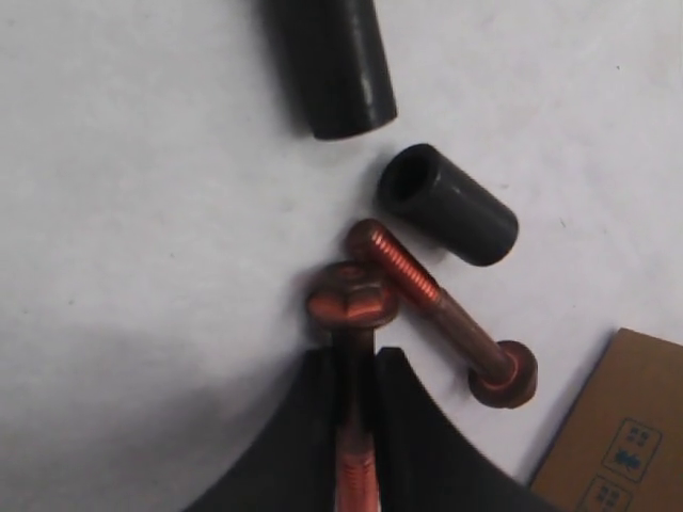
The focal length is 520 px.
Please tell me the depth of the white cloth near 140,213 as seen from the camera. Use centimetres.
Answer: 9 centimetres.
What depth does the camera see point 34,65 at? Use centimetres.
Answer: 8 centimetres.
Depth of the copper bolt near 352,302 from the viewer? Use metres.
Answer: 0.10 metres.
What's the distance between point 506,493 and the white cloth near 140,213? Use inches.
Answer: 3 inches.
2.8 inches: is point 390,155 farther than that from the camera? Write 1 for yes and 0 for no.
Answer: 1
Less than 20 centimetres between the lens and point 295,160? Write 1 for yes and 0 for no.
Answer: 1
